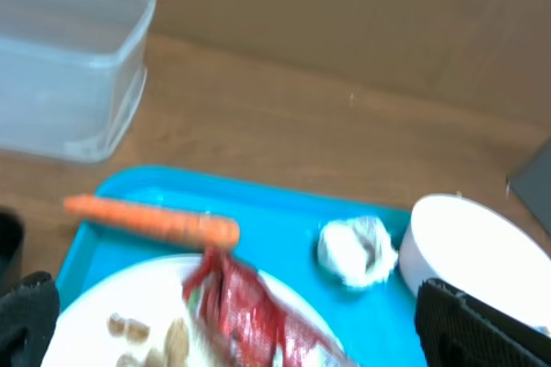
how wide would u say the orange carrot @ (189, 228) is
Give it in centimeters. Roughly 2.0 cm.
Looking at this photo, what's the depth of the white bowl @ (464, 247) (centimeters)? Roughly 32.0 cm.
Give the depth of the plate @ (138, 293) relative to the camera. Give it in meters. Roughly 0.242 m.
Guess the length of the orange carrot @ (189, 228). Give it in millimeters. Roughly 125 mm.
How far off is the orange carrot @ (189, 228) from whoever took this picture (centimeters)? Roughly 27.0 cm.
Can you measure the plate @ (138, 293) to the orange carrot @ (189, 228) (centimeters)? Roughly 5.5 cm.
